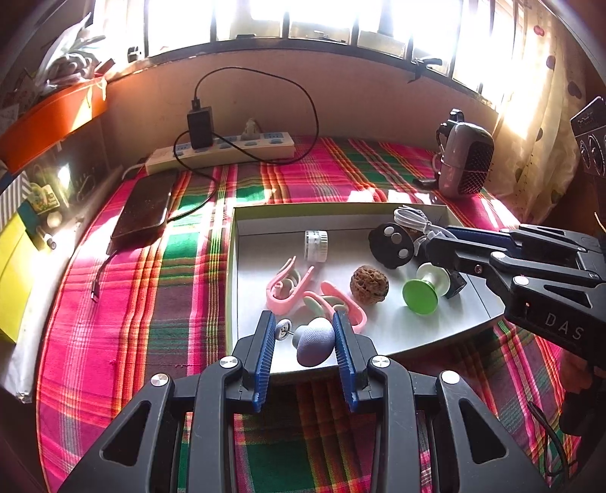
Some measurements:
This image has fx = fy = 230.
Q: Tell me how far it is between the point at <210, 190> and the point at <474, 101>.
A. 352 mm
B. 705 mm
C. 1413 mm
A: B. 705 mm
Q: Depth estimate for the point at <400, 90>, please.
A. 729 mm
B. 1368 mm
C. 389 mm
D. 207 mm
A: C. 389 mm
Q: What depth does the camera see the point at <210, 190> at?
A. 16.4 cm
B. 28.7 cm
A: B. 28.7 cm
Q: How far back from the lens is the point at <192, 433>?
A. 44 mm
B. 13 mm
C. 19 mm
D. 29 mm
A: A. 44 mm
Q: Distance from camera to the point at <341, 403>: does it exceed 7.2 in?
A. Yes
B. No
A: B. No
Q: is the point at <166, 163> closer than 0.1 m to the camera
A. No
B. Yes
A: A. No
